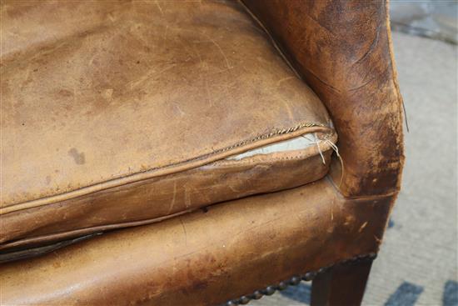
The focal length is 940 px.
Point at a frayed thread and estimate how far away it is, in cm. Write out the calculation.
Location: (332, 147)
Opposite edges: (314, 134), (343, 176)
Span in pixels = √((343 − 314)² + (176 − 134)²) = 51 px
Actual span ≈ 5.3 cm
Depth = focal length × actual span ÷ span in pixels = 940 × 5.3 ÷ 51 = 97.7 cm
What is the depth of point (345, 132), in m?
1.00
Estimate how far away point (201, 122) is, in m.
0.94
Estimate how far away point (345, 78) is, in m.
0.97
